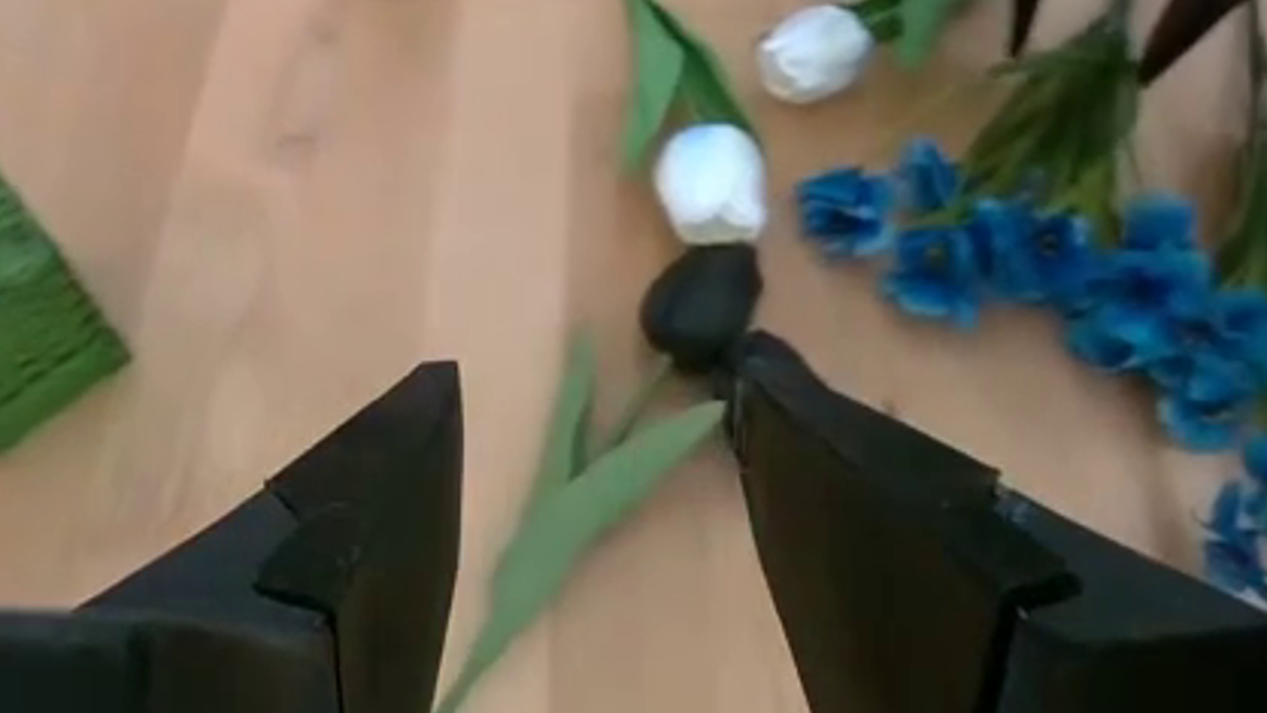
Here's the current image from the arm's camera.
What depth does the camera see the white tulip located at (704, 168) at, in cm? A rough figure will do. 33 centimeters
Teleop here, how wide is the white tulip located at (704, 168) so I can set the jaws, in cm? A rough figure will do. 4 centimeters
